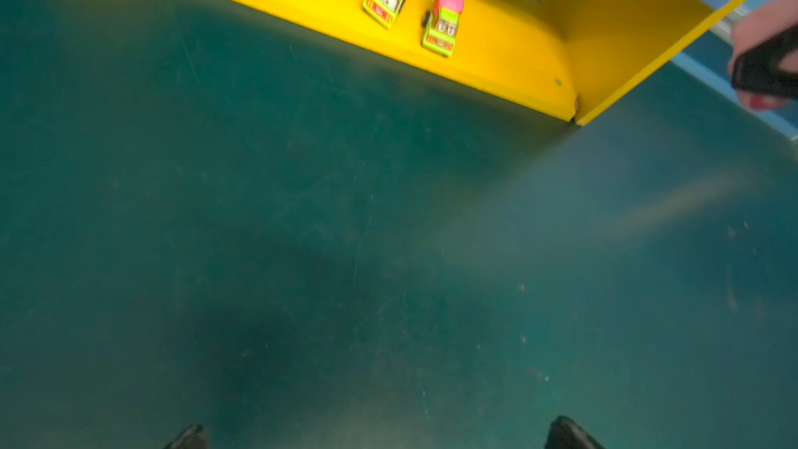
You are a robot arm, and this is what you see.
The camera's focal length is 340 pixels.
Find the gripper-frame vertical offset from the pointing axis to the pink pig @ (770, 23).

up: 4.0 inches

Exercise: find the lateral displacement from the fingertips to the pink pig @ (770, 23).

right: 6.7 inches

